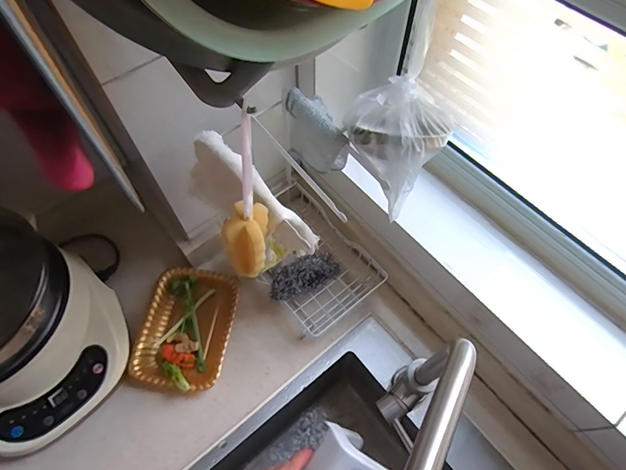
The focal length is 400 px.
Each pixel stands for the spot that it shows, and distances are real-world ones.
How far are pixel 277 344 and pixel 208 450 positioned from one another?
0.179 meters

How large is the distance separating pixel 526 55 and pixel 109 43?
2.297 ft

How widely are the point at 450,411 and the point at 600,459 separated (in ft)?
1.234

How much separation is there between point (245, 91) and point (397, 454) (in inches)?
27.63

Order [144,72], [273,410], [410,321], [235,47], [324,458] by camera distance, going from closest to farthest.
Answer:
1. [235,47]
2. [144,72]
3. [324,458]
4. [273,410]
5. [410,321]

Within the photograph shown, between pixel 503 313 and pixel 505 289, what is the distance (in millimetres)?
34

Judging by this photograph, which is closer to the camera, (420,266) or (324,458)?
(324,458)

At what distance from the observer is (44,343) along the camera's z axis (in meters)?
0.530

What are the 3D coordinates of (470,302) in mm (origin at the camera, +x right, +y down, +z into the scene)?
(219, 94, 550)

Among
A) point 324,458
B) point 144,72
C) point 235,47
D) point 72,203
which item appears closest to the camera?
point 235,47

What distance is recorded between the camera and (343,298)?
2.140 ft

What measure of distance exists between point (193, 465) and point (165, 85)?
50.9 cm

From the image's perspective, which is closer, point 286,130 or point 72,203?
point 286,130

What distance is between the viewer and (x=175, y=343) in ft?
2.082

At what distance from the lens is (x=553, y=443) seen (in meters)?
0.559

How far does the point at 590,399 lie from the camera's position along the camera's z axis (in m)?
0.473

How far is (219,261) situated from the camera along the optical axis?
0.729 meters

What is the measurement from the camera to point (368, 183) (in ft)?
2.135

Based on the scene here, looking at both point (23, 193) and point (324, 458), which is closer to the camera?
point (324, 458)

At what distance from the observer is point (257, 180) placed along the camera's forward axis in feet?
1.391

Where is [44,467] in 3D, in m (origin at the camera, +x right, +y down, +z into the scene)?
(-0.386, 0.334, 0.570)

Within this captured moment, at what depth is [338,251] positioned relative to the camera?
684 millimetres

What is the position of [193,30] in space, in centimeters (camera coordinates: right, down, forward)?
(-5.6, -9.6, 18.6)
